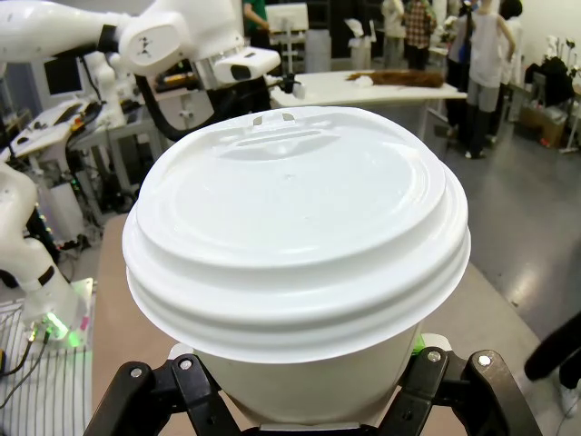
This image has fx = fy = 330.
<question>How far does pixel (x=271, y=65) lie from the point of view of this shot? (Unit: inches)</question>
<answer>17.2</answer>
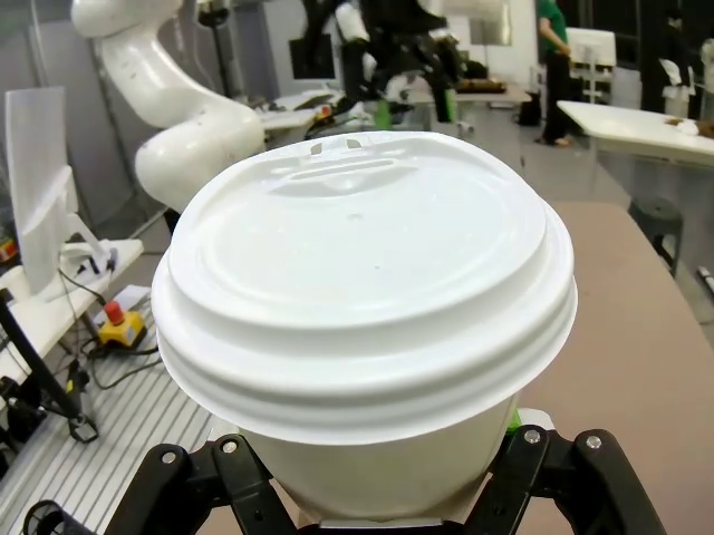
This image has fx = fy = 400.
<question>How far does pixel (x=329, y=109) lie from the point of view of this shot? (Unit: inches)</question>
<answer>89.5</answer>
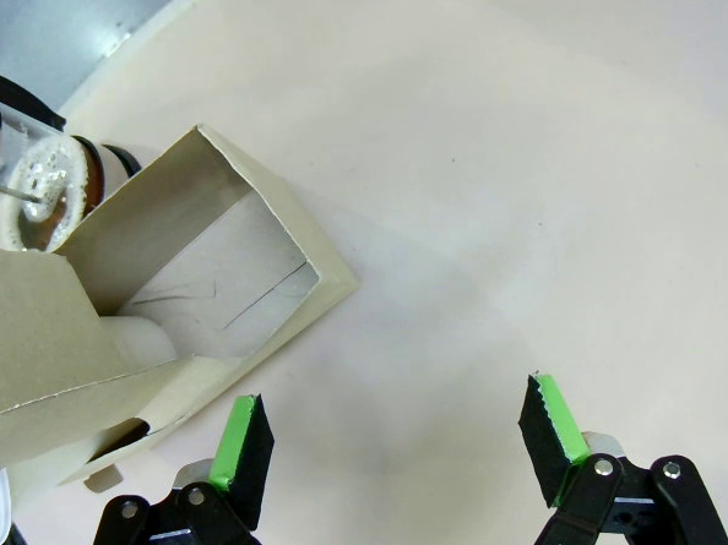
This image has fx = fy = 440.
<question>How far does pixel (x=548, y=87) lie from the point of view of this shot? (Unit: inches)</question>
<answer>9.2</answer>
